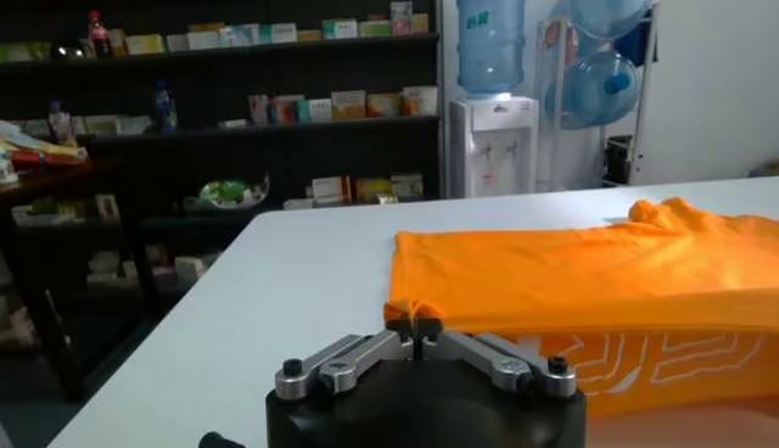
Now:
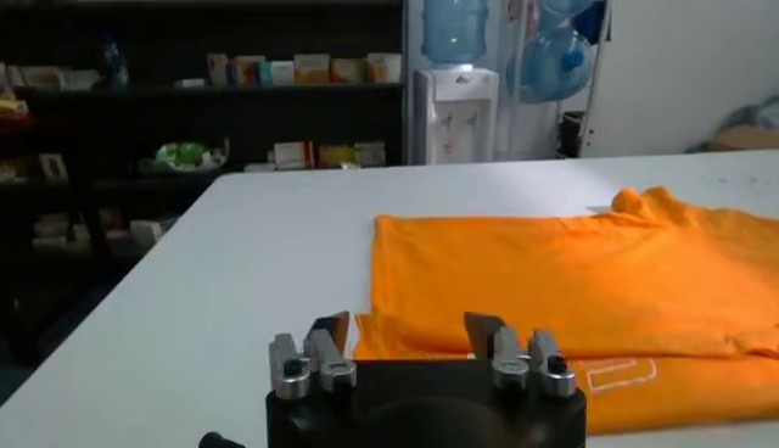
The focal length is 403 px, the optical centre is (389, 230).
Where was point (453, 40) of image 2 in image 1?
[489, 70]
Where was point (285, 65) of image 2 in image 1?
[322, 102]
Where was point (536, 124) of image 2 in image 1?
[580, 151]
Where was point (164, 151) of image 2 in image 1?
[208, 189]
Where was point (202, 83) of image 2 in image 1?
[244, 123]
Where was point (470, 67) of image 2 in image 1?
[508, 96]
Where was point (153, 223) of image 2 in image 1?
[196, 259]
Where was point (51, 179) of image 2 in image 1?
[106, 219]
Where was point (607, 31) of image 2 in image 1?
[654, 51]
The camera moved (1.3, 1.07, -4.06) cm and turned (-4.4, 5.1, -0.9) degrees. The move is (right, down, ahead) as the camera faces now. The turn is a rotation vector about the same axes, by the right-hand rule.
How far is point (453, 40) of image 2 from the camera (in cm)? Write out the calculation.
Match in image 1: (489, 70)
Lens distortion: small
Corrected for the turn = (489, 70) rotated by (4.4, -5.1, 0.9) degrees = (457, 38)
Shift in x = 457 - 453 = 4 px, too small to triangulate
Depth by eye ≈ 158.1 cm
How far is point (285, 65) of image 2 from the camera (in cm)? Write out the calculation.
Match in image 1: (322, 102)
Lens distortion: small
Corrected for the turn = (322, 102) rotated by (4.4, -5.1, 0.9) degrees = (284, 63)
Shift in y = 63 - 65 = -2 px, too small to triangulate
Depth by eye ≈ 171.9 cm
